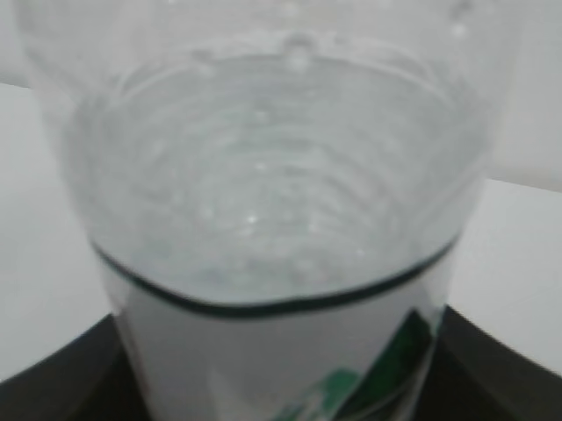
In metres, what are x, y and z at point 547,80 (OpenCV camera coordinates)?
(0.189, -0.082, 0.310)

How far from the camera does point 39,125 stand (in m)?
0.442

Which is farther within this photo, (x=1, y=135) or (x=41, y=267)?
(x=1, y=135)

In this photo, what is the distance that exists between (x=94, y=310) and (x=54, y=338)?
0.083 ft

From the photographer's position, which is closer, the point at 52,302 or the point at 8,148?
the point at 52,302

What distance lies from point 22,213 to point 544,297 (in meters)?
0.374

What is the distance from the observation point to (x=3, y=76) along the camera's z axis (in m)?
0.512

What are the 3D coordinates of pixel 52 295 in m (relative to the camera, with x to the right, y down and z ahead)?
(-0.147, 0.064, 0.276)

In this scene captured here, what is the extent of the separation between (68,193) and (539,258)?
357mm

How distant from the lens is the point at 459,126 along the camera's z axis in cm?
34.2

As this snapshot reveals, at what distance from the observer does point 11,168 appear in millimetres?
384

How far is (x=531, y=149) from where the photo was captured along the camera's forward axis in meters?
0.345

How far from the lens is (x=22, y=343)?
0.249 m

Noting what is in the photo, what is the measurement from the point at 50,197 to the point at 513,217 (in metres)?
0.363

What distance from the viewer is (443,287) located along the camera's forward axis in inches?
11.05

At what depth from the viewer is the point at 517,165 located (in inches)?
14.05

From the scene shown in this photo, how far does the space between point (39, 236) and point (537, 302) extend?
1.113ft

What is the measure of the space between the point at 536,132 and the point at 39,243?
1.248ft

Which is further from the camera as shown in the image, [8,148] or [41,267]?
[8,148]

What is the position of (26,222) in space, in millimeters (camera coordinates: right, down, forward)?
(-194, 21, 330)

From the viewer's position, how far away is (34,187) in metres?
0.364
